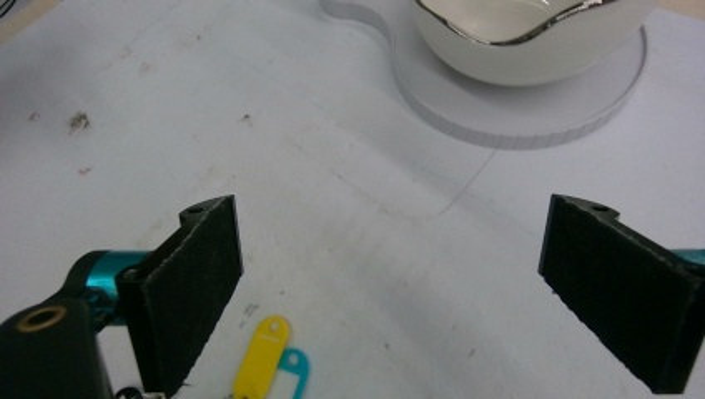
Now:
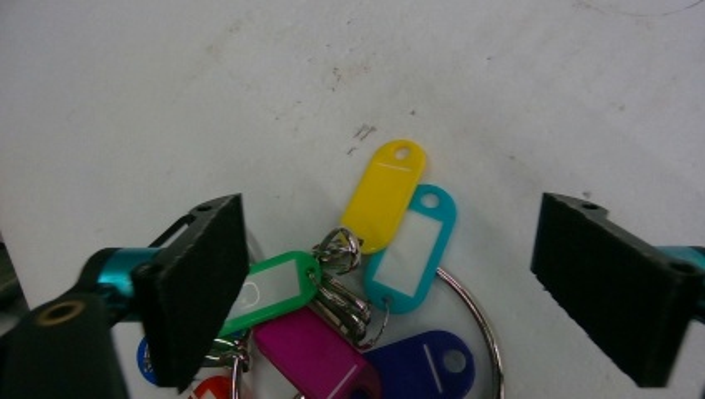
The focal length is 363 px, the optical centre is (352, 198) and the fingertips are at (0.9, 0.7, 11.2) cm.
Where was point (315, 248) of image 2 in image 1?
out of view
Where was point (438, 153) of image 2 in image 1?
[298, 323]
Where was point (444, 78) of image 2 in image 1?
[301, 266]
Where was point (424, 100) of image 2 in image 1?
[289, 283]
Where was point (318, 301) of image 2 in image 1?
out of view
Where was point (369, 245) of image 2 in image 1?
out of view
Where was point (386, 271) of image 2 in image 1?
out of view
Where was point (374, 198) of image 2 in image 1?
[255, 364]
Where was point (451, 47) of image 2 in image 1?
[305, 242]
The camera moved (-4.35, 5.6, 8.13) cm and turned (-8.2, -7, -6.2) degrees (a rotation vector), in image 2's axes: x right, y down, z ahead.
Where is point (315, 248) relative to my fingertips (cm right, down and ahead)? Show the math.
In image 1: out of view, so can't triangulate
Depth: about 12.7 cm
Right of the camera = (x - centre x) * depth / focal length = (315 - 352) * 12.7 / 363 = -1.3 cm
Down from the camera = (y - centre y) * depth / focal length = (248 - 198) * 12.7 / 363 = 1.7 cm
Offset = (right, down, depth) - fingertips = (-1.3, 1.7, 12.7) - (0.9, 0.7, 11.2) = (-2.2, 1.0, 1.5) cm
Between the fingers? maybe
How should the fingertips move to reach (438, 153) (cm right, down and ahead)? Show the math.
In image 1: (298, 323)
Lens distortion: small
Without the rotation = (298, 323) rotated by (8.2, 7, 6.2) degrees = (334, 262)
Disparity in y = 262 - 153 = 109 px
Pixels from centre = 262 - 198 = 64 px
Depth = (focal length * move down - pixels from centre * move ahead) / disparity = (363 * 5.6 - 64 * 8.13) / 109 = (2032.8 - 520.32) / 109 = 1512.48 / 109 = 13.9 cm
Right of the camera = (x - centre x) * depth / focal length = (438 - 352) * 13.9 / 363 = 3.3 cm
Down from the camera = (y - centre y) * depth / focal length = (153 - 198) * 13.9 / 363 = -1.7 cm
Offset = (right, down, depth) - fingertips = (3.3, -1.7, 13.9) - (0.9, 0.7, 11.2) = (2.4, -2.4, 2.7) cm
Between the fingers? no
